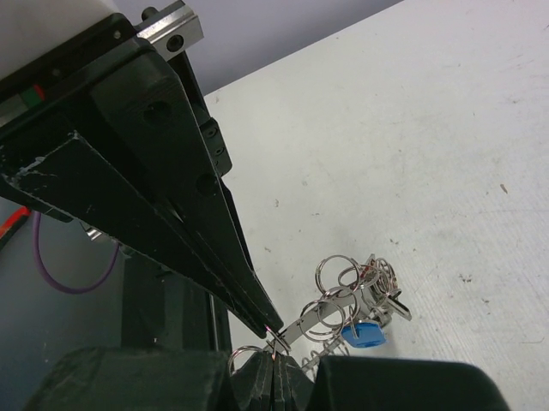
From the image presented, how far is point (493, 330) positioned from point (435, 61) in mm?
365

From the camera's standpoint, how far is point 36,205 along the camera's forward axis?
10.4 centimetres

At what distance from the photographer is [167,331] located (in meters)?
0.428

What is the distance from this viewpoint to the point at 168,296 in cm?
45.3

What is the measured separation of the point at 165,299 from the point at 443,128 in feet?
1.383

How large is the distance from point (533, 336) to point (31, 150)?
374 mm

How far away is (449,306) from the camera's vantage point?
323mm

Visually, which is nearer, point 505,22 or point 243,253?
point 243,253

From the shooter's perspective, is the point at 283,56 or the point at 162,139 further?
the point at 283,56

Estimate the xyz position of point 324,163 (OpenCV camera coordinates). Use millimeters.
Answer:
(71, -55, 463)

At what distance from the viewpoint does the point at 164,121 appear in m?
0.091

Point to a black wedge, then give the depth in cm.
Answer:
(269, 325), 14.3 cm

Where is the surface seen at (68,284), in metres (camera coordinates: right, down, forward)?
(-0.331, 0.130, 0.540)

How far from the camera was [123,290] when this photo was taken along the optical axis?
48.7 cm

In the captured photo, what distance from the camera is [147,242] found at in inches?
4.32

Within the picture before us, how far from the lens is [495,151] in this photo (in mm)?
380

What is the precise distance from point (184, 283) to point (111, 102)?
1.320ft
